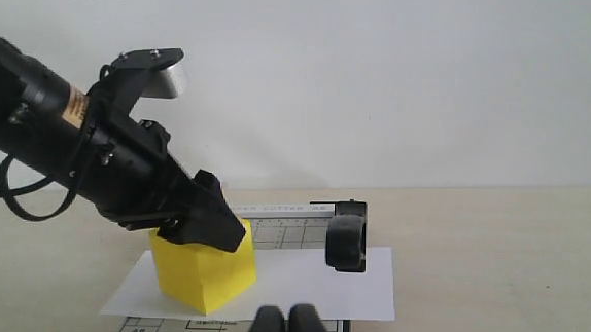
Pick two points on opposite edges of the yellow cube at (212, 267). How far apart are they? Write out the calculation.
Actual size: about 8.2 cm
Opposite edges: (158, 274), (254, 263)
Size in the image = sqrt((254 - 158)^2 + (274 - 263)^2) = 97 px
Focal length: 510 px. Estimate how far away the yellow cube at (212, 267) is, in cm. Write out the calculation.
Distance from the camera = focal length * actual size / size in the image = 510 * 8.2 / 97 = 43.1 cm
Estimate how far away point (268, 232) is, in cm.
52.8
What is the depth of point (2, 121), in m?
0.277
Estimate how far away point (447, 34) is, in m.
0.597
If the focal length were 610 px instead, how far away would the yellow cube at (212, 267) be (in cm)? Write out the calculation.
Distance from the camera = focal length * actual size / size in the image = 610 * 8.2 / 97 = 51.6 cm
